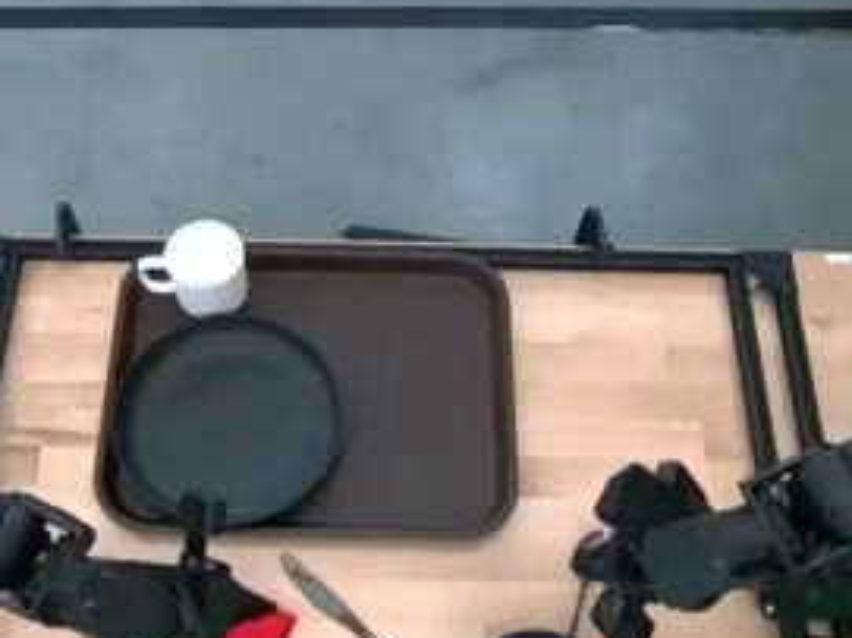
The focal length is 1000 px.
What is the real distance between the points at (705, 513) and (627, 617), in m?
0.103
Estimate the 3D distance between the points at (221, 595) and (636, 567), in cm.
33.5
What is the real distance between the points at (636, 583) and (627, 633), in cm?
5.3
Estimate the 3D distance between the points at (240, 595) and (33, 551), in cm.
18.5
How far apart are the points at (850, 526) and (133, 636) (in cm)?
49.9
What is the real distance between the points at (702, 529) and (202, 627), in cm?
36.8
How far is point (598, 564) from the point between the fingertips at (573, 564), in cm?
4.8
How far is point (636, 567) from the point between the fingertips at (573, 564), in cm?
9.2
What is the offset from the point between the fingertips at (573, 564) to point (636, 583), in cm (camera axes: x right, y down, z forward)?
3.1, 0.2, -8.9
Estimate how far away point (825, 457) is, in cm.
69.8
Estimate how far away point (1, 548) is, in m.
0.726
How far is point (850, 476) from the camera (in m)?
0.691
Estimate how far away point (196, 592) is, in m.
0.763
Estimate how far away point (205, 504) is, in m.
0.815
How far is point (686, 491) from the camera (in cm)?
85.7
